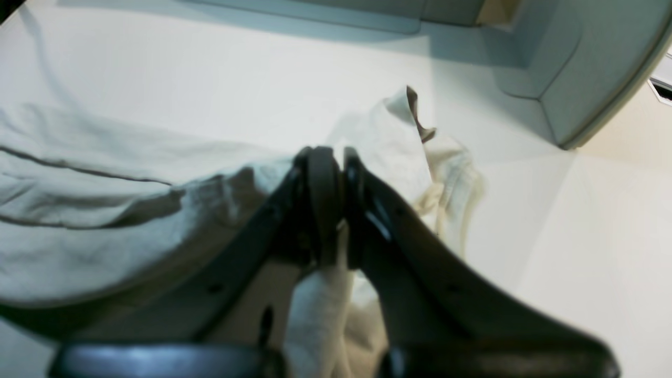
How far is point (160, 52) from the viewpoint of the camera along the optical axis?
45.3cm

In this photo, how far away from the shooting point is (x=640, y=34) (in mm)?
280

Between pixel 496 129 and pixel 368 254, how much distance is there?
1.281ft

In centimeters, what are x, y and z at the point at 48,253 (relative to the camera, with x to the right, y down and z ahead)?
(-23.9, 5.3, 23.5)

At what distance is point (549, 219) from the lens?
0.322m

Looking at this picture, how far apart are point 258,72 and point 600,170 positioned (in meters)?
0.492

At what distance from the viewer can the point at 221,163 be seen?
1.111 feet

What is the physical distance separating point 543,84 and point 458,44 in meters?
0.172

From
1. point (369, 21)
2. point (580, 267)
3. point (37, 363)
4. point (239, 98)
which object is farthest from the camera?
point (369, 21)

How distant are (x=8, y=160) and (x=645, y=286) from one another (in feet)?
2.266

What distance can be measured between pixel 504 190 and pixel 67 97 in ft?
1.887

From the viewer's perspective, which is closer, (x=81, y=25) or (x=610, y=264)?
(x=610, y=264)

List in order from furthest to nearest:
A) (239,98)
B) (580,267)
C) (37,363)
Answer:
(239,98) > (580,267) > (37,363)

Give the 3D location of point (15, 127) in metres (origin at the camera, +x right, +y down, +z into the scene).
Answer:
(-0.395, -0.076, 0.346)

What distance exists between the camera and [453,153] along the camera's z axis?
0.346m

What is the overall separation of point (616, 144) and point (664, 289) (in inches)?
8.23

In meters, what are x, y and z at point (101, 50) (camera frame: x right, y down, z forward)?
(-0.368, -0.217, 0.444)

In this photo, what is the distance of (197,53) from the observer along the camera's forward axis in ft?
1.505

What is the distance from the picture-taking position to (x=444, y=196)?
1.070 ft

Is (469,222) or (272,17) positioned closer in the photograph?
(469,222)

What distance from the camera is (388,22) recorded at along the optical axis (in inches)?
22.13

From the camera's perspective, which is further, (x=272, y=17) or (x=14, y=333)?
(x=272, y=17)

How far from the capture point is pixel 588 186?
0.352 metres
